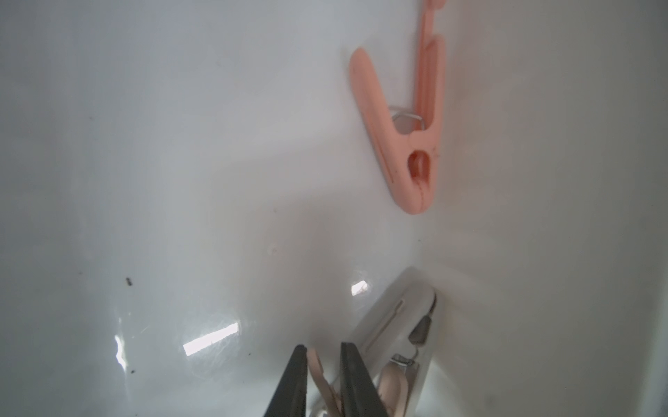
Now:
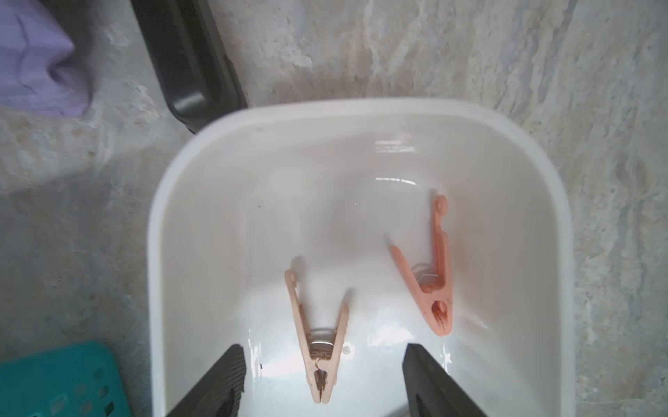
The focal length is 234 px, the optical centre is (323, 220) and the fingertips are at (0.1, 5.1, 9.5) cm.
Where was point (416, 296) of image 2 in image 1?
[381, 146]
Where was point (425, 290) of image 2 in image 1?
[401, 131]
